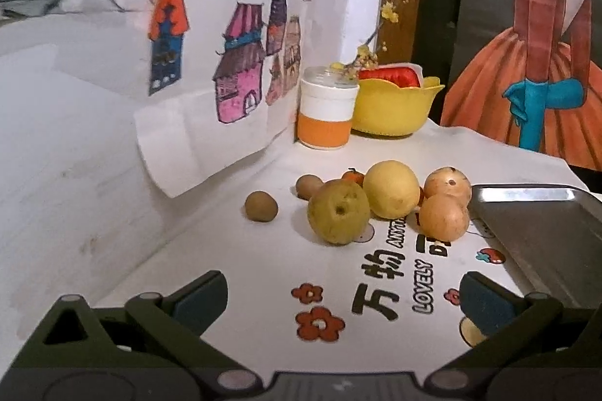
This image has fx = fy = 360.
So which is further, the yellow bowl at 397,106 or the greenish pear at 339,212?
A: the yellow bowl
B: the greenish pear
A

Estimate the real-world distance between the empty steel tray at 580,234 and the orange-and-white cup at 326,109.
A: 14.4 inches
B: 8.5 inches
A

wondering how long the orange-and-white cup at 326,109 is
A: 1.1 inches
B: 0.5 inches
C: 2.3 inches
D: 4.9 inches
D

For a 2 inches opening, is the orange-and-white cup at 326,109 narrow enough?
A: No
B: Yes
A

How much distance separates the camera from the orange-and-white cup at 326,109?
A: 41.1 inches
B: 19.4 inches
C: 9.1 inches
B

I'd like to know the distance between the yellow bowl at 397,106 and the greenish pear at 339,212.
A: 12.7 inches
B: 28.0 inches
C: 41.5 inches
D: 18.8 inches
A

Can you tell how far the yellow pear at 392,188 is from the camera?
A: 6.5 inches
B: 3.2 inches
C: 13.0 inches
C

